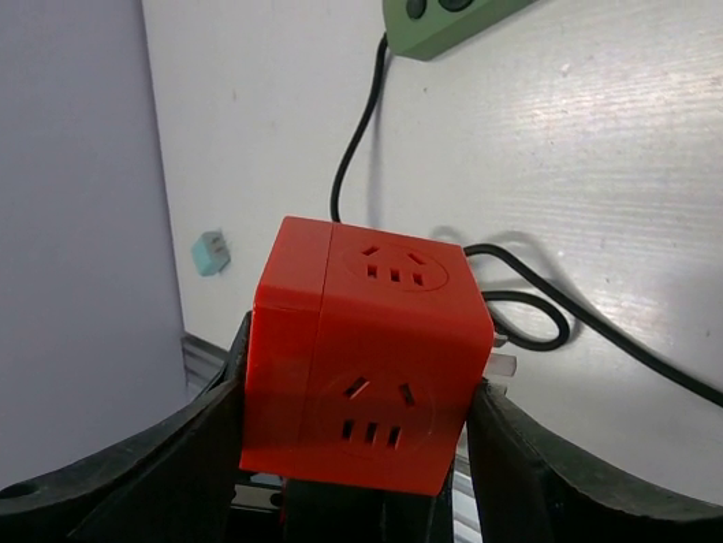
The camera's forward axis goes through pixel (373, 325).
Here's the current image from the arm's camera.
Query: What is the camera-relative position of the red cube plug, in inches, with the axes x right, y forward, z up?
Result: 0.0, 4.9, 0.0
Query: position of the green power strip wrt camera, x right, y forward, z up, units inches?
Result: 1.3, 13.5, 7.5
